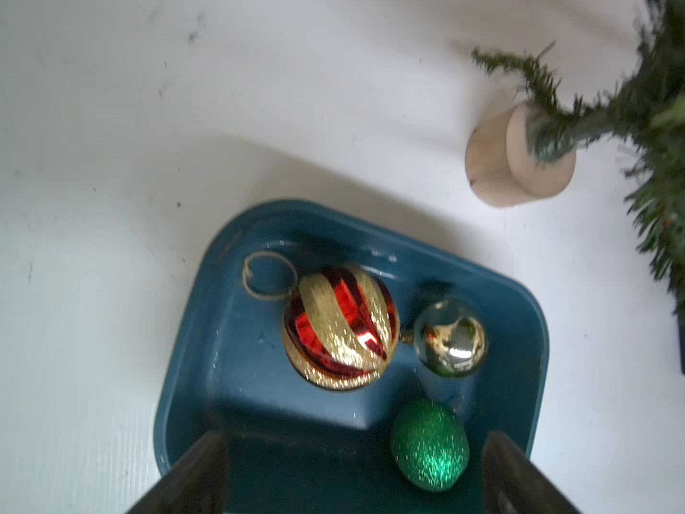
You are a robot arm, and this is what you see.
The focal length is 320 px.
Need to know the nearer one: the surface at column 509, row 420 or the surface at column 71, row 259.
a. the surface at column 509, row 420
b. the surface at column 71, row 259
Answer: b.
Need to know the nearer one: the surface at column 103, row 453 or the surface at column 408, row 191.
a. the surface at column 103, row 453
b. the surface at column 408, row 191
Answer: a.
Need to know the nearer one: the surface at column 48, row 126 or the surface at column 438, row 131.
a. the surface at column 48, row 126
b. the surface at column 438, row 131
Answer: a.
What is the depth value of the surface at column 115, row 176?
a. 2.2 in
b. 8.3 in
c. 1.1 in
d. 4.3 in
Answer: b.
